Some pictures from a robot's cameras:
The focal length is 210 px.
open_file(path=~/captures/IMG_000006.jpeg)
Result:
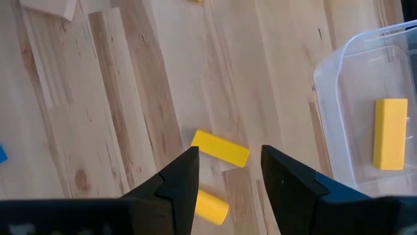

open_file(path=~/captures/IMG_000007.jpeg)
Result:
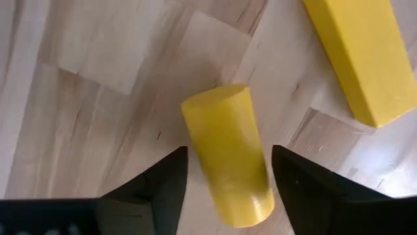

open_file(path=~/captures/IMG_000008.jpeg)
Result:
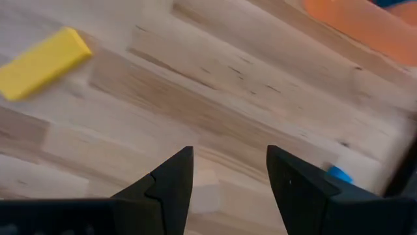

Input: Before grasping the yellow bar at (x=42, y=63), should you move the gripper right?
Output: No.
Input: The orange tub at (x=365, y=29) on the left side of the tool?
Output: No.
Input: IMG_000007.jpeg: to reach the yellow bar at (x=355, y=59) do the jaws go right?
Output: Yes.
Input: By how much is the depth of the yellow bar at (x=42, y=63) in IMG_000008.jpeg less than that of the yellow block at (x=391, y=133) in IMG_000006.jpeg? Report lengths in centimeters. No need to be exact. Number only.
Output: 9
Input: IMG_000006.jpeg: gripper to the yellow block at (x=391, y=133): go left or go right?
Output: right
